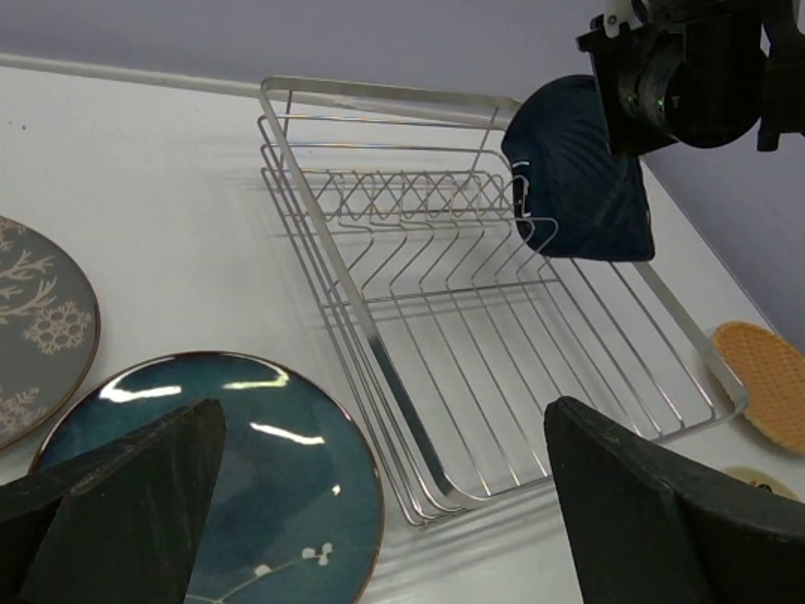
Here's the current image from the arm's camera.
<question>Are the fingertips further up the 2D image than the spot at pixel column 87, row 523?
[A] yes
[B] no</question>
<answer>A</answer>
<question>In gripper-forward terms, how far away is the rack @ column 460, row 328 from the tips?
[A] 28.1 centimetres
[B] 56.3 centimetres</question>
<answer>A</answer>
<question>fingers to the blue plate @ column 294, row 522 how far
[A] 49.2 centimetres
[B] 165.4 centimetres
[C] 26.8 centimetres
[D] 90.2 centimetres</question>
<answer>C</answer>
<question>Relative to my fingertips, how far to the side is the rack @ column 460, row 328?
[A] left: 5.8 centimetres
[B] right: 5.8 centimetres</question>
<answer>B</answer>
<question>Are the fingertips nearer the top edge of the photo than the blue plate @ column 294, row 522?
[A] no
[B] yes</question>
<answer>B</answer>
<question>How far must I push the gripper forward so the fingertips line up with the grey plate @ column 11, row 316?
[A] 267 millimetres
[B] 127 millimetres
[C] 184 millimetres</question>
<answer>C</answer>
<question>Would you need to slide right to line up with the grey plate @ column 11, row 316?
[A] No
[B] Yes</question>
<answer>A</answer>
